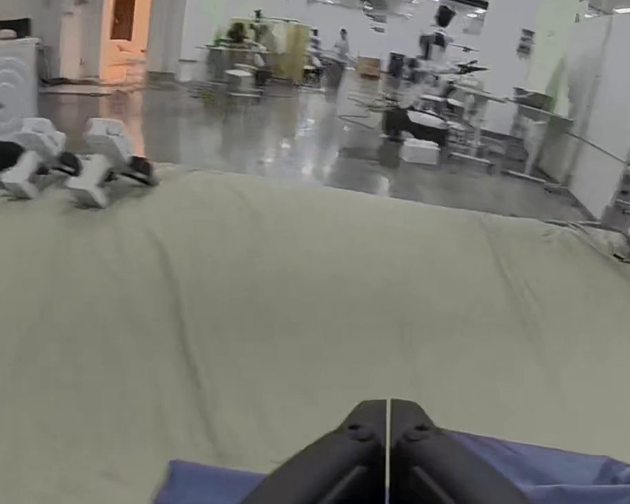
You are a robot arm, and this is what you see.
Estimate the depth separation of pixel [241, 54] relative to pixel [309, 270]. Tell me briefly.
Roughly 16.8 feet farther from the camera.

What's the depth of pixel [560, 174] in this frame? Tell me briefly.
Its depth is about 10.7 feet.

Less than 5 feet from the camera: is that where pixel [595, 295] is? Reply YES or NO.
YES

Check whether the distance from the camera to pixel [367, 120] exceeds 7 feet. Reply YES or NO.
YES

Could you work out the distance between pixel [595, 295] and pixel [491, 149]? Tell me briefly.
It's about 14.5 feet.

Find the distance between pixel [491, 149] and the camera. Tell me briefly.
That's 14.7 feet.

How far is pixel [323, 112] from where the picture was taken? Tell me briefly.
It's roughly 16.7 feet from the lens.

